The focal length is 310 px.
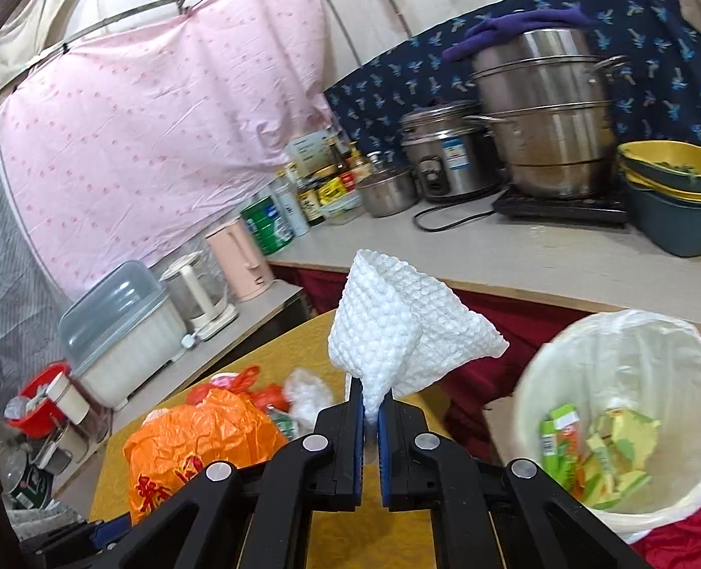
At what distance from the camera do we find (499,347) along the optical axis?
12.9 cm

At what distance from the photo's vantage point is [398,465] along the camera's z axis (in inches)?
2.79

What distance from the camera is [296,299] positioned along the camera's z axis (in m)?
0.844

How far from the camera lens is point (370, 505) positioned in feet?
0.779

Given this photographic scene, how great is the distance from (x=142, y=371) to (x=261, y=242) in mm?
580

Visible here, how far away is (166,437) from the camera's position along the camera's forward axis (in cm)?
13.1

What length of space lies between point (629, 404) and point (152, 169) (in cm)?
130.6

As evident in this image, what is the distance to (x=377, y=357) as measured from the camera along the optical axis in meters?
0.106

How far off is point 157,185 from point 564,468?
1.233 metres

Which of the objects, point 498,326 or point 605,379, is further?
point 498,326

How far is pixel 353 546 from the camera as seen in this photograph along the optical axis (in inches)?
8.02

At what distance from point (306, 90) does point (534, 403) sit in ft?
4.342

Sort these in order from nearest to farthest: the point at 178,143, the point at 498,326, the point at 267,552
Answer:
the point at 267,552 → the point at 498,326 → the point at 178,143

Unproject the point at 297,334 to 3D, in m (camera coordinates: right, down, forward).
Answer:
(-0.100, 0.093, 0.572)

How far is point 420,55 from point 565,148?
654mm

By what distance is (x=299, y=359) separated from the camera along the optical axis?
50.2 centimetres

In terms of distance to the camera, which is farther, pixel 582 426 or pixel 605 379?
pixel 582 426

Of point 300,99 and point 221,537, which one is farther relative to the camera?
point 300,99

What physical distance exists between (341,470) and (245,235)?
0.868 m

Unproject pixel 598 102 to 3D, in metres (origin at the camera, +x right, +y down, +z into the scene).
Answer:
(0.398, -0.315, 0.322)

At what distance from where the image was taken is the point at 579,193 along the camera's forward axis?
1.403ft

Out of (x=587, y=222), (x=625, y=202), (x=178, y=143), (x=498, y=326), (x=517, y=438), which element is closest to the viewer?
(x=517, y=438)

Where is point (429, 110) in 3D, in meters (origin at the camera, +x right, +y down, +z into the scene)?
(0.187, -0.436, 0.671)
